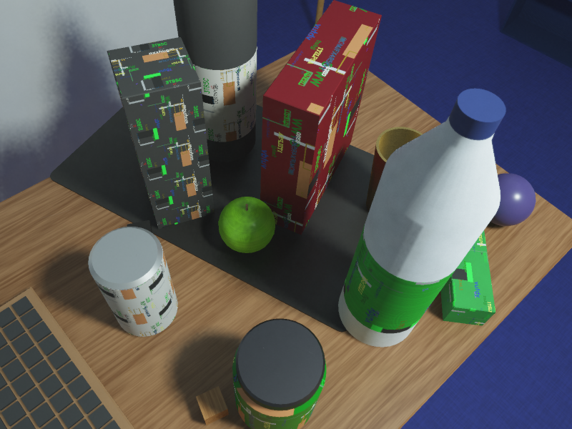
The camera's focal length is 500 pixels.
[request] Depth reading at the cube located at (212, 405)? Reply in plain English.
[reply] The camera is 18.6 in from the cube located at (212, 405).
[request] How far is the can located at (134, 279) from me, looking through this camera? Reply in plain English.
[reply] The depth is 17.1 in.
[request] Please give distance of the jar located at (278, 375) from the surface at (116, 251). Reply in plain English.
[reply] Somewhere around 7.2 in.
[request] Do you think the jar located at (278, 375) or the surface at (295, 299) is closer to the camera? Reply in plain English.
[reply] Closer: the jar located at (278, 375)
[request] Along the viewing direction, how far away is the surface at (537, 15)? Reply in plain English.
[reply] 92.7 in.
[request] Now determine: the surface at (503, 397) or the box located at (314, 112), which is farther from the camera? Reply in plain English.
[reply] That's the surface at (503, 397).
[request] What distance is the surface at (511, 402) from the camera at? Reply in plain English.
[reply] 54.1 in or so.
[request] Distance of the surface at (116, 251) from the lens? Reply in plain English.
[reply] It's roughly 17.7 in from the lens.
